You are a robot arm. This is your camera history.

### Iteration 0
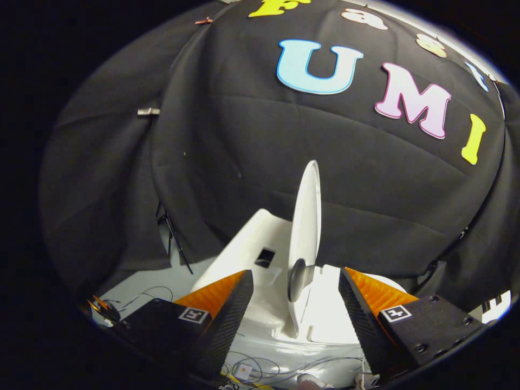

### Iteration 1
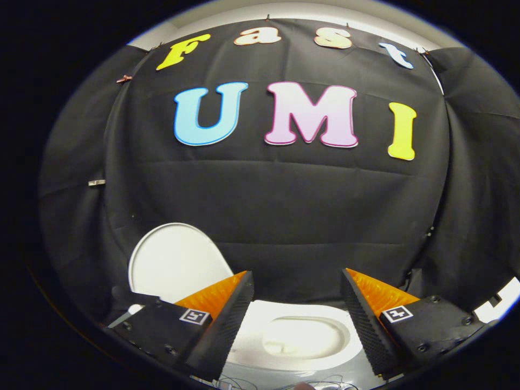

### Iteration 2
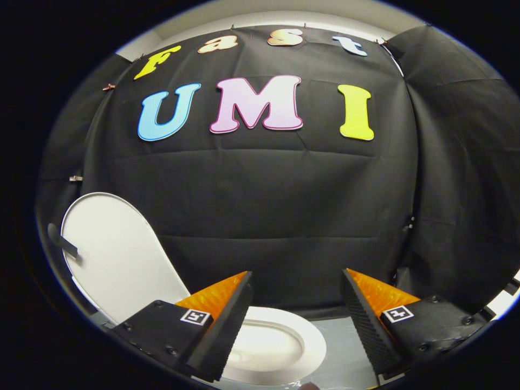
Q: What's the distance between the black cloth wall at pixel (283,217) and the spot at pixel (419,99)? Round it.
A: Best guess: 38 in.
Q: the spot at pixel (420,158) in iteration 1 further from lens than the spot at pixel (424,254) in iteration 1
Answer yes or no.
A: No
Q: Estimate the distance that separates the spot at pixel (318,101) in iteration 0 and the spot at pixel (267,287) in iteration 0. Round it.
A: About 25 in.
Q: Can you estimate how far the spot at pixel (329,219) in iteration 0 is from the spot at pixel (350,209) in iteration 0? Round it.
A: Estimated: 4 in.
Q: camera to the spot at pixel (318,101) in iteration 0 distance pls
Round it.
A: The spot at pixel (318,101) in iteration 0 sits about 20 in away.
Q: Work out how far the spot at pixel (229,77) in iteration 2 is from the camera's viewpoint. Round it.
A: Depth: 23 in.
